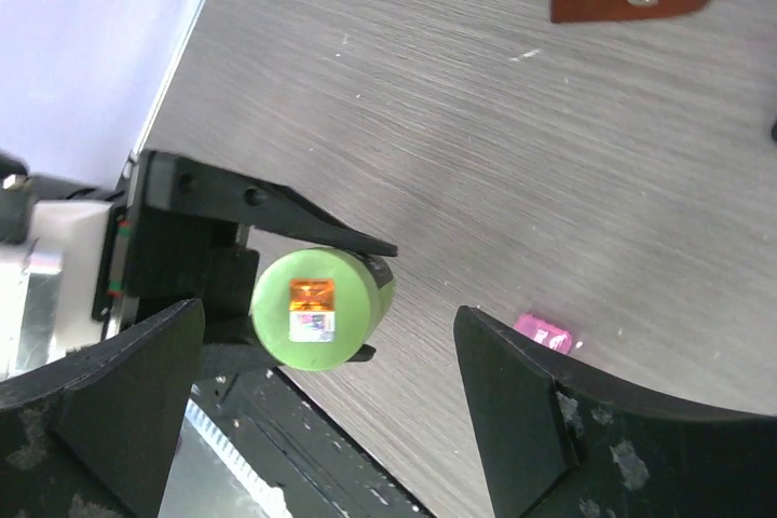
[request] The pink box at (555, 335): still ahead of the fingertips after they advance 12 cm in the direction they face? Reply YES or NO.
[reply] NO
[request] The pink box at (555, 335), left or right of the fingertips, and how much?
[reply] right by 16.5 cm
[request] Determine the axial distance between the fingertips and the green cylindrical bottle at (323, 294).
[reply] roughly 2.6 cm
